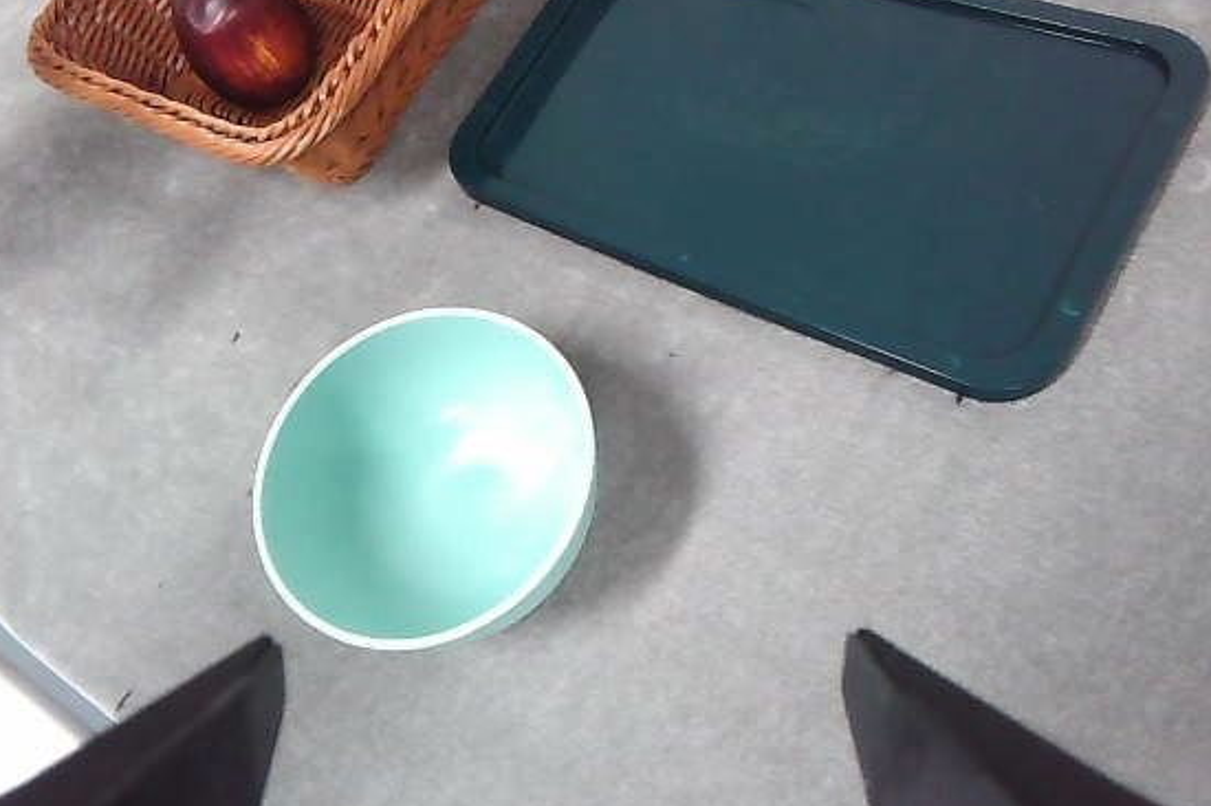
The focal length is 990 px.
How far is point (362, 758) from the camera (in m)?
0.350
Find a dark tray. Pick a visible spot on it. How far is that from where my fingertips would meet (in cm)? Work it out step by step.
Where the fingertips would meet: at (571, 665), depth ≈ 12.3 cm
Dark tray: at (833, 133), depth ≈ 39.6 cm
Forward = object depth − fingertip depth = 39.6 − 12.3 = 27.3 cm
Right of the fingertips ≈ 10.6 cm
Down from the fingertips ≈ -14.6 cm
Total distance = √(forward² + right² + down²) = √(27.3² + 10.6² + (-14.6)²) = 32.7 cm
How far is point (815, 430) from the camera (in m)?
0.352
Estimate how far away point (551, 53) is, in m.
0.455
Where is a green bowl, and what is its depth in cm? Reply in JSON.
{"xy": [426, 478], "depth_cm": 38.2}
